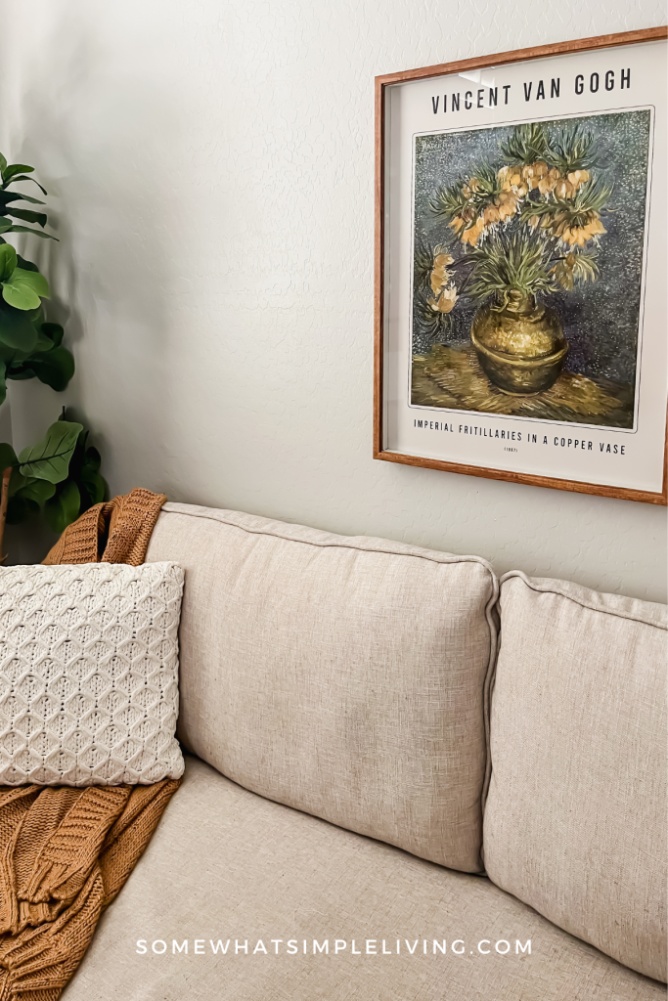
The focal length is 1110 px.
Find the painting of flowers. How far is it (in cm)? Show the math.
Pixel: (531, 268)
Edges: (515, 415), (546, 121)
Apparent size = sqrt((546 - 515)^2 + (415 - 121)^2) = 296 px
Real size ≈ 44.6 cm
Depth = focal length * real size / apparent size = 1110 * 44.6 / 296 = 167.2 cm
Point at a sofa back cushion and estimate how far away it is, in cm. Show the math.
Pixel: (336, 674)
Edges: (162, 512), (481, 809)
Apparent size = sqrt((481 - 162)^2 + (809 - 512)^2) = 436 px
Real size ≈ 67.8 cm
Depth = focal length * real size / apparent size = 1110 * 67.8 / 436 = 172.6 cm
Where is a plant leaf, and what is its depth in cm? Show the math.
Pixel: (51, 453)
Edges: (30, 475), (77, 423)
Apparent size = sqrt((77 - 30)^2 + (475 - 423)^2) = 70 px
Real size ≈ 14.1 cm
Depth = focal length * real size / apparent size = 1110 * 14.1 / 70 = 223.6 cm
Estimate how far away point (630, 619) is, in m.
1.537
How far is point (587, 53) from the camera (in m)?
1.562
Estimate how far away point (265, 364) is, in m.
2.028
